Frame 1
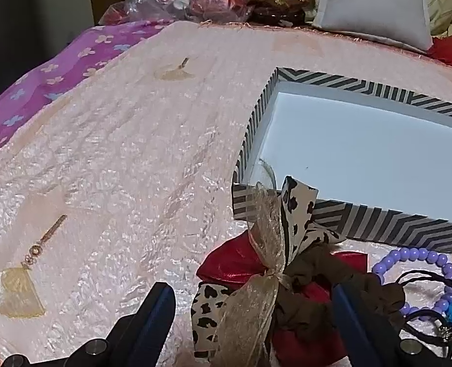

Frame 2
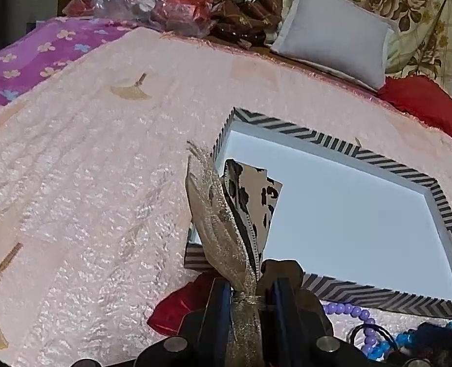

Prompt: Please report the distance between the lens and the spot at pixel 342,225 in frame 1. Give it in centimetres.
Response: 19.9 centimetres

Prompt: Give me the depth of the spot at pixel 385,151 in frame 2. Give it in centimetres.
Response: 48.8 centimetres

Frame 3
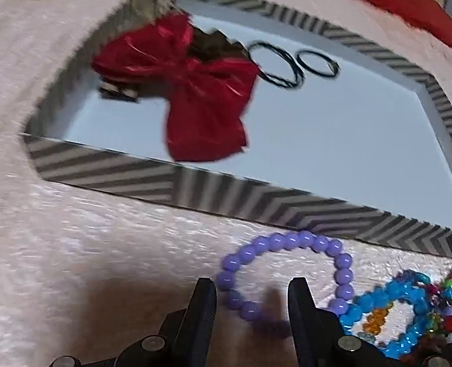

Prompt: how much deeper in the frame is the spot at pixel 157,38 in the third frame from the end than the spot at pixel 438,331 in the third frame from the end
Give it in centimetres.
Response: 45.3 centimetres

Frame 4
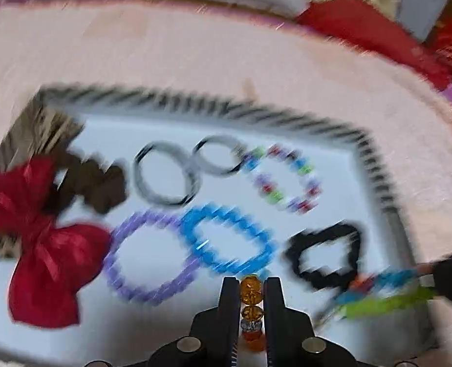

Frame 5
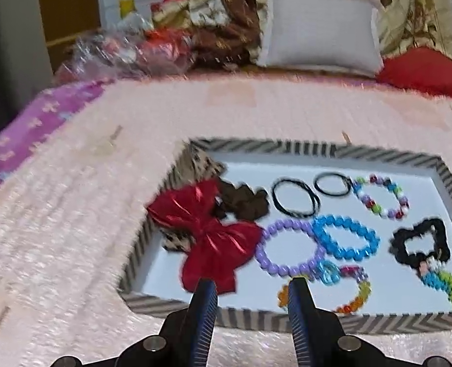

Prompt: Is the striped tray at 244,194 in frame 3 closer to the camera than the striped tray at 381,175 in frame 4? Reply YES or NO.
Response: YES

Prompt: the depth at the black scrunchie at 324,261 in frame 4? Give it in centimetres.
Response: 22.0 centimetres

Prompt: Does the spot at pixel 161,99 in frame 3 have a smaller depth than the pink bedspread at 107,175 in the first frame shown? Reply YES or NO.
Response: YES

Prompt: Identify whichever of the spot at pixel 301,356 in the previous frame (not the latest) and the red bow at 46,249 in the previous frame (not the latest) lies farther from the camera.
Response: The red bow at 46,249 in the previous frame (not the latest)

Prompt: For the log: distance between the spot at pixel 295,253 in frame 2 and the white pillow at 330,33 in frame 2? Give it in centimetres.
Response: 88.7 centimetres

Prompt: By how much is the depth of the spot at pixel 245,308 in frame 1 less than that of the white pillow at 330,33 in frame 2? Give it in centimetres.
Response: 74.1 centimetres

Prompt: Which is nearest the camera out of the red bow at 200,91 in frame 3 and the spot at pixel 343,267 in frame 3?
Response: The spot at pixel 343,267 in frame 3

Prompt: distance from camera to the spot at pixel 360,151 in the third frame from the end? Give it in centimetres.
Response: 21.3 centimetres

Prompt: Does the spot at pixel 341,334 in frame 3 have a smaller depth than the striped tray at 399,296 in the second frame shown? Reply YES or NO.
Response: YES

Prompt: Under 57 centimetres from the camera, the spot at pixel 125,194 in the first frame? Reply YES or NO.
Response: YES

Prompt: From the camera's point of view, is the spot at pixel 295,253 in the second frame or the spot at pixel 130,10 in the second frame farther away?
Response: The spot at pixel 130,10 in the second frame

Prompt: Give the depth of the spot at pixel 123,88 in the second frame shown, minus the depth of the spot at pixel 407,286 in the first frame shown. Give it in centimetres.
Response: 26.9 centimetres

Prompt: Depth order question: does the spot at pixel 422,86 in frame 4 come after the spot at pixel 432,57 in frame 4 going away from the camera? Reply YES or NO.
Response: NO

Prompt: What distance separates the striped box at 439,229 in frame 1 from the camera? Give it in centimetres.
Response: 17.1 centimetres

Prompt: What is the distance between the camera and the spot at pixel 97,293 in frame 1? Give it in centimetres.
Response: 18.3 centimetres

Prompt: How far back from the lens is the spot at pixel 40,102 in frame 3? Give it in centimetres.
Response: 12.7 centimetres

